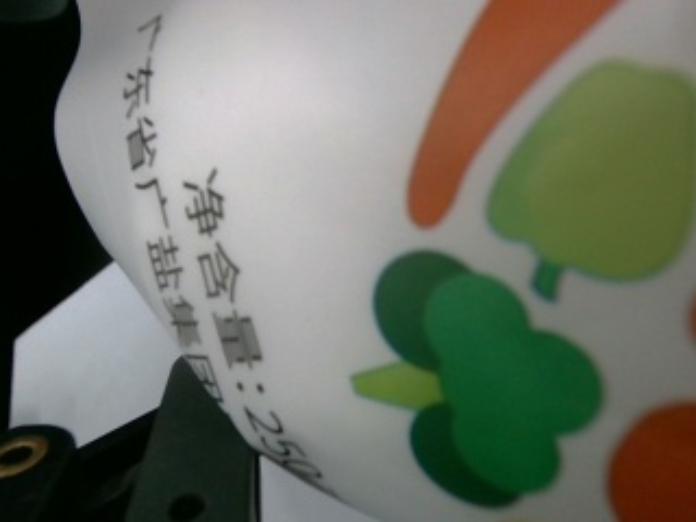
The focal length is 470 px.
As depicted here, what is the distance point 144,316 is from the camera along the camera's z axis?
31.2cm

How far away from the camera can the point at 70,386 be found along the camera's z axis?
0.296 meters

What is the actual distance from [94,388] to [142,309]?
5.8 centimetres

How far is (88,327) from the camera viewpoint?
33.8cm

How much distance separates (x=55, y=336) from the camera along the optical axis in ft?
1.151

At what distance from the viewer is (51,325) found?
36.7cm

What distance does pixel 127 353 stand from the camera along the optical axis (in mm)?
292

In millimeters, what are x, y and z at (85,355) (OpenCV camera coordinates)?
(-174, 63, 313)

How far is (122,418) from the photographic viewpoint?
0.824ft

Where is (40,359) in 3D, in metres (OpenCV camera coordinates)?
(-0.221, 0.071, 0.337)

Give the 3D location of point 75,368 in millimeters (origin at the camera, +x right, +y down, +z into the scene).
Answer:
(-179, 71, 308)

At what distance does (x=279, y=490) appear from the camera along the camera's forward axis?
0.180 m

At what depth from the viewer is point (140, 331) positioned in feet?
0.991
